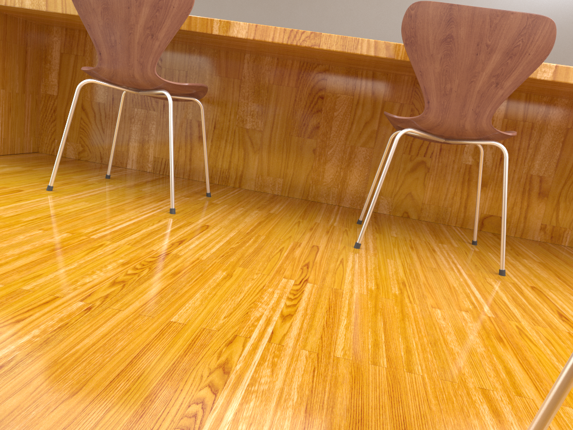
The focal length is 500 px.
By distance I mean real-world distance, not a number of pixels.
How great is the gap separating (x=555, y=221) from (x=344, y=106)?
3.13 ft

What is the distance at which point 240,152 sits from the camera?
83.4 inches

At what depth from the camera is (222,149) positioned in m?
2.13

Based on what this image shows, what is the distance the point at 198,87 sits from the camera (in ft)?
5.21

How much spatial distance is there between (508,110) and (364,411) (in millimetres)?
1642

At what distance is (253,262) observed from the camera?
45.4 inches

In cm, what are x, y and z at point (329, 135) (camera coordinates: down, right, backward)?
(-33, 18, -205)

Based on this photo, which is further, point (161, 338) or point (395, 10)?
point (395, 10)

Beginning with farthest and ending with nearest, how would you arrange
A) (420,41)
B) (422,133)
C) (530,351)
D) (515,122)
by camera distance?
1. (515,122)
2. (422,133)
3. (420,41)
4. (530,351)

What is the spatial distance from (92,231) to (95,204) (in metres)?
0.30

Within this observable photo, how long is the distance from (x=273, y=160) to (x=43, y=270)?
1293 millimetres

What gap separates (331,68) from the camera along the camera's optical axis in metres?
2.00

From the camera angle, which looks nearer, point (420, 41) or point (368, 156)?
point (420, 41)

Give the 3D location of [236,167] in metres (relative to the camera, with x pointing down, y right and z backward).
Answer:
(-0.20, -0.22, -2.13)

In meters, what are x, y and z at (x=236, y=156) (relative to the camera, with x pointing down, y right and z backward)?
(-0.25, -0.21, -2.12)

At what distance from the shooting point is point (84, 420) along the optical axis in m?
0.53

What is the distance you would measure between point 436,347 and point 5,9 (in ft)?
6.17

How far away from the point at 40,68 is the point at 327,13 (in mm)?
1271

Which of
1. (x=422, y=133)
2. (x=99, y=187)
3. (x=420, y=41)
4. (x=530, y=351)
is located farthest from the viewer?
(x=99, y=187)

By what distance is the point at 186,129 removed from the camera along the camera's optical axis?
2.14 metres

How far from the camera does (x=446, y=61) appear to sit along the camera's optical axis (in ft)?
4.32

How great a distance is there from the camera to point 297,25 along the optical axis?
2.04 meters

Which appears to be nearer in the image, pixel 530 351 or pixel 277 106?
pixel 530 351
